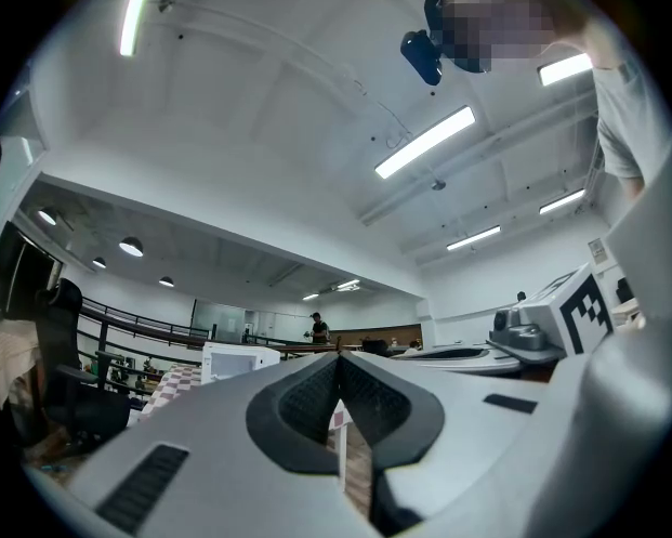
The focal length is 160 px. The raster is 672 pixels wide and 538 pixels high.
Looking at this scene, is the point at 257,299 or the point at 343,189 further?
the point at 257,299

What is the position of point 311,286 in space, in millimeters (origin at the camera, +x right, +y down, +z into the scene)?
(-1009, 706, 6539)

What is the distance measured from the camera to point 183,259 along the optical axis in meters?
4.498

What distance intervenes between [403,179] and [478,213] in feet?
6.938

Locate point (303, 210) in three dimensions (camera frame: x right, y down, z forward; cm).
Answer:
(-50.2, -90.9, 242.3)

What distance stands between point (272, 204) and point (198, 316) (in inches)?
232.74

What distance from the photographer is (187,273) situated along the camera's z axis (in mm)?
4554

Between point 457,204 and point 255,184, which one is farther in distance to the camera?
point 457,204

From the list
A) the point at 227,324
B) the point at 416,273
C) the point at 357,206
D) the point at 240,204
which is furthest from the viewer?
the point at 227,324

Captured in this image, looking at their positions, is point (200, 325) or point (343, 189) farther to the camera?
point (200, 325)

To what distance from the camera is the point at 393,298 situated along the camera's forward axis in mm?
5315

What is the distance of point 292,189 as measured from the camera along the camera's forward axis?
7.832ft

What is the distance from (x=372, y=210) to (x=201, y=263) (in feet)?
19.616

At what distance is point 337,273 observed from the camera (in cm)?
268.1

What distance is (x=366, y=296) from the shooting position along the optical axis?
19.487 feet

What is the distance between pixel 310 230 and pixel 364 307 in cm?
425.9

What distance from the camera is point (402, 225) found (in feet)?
11.764

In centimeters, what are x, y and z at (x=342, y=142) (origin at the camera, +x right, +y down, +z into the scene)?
(10.1, -190.2, 208.9)

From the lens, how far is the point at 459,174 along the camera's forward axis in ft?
7.375

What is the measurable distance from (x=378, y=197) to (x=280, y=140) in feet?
6.587

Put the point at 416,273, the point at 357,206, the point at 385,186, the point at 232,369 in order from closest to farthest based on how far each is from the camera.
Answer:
1. the point at 232,369
2. the point at 385,186
3. the point at 357,206
4. the point at 416,273

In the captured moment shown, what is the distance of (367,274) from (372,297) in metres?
3.041

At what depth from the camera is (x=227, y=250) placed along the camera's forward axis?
4273 millimetres
